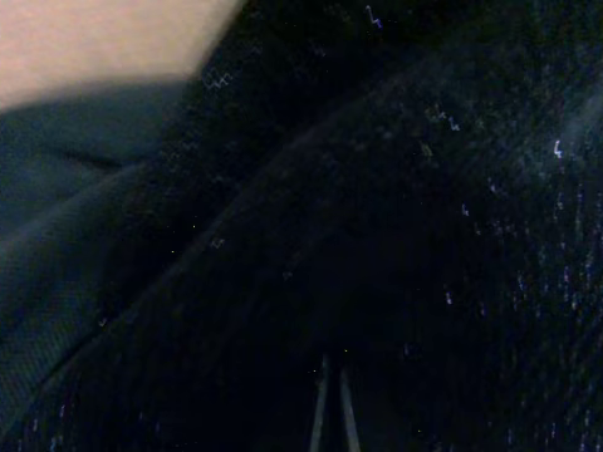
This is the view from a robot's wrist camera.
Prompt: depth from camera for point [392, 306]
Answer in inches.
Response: 3.8 in.

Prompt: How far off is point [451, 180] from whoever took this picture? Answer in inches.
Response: 3.8 in.

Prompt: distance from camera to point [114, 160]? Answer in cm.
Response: 11.8 cm.

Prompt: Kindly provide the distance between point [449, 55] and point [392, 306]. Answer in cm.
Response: 6.4 cm.

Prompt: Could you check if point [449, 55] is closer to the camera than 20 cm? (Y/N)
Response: Y.

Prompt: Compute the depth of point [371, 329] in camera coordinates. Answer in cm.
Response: 9.4 cm.

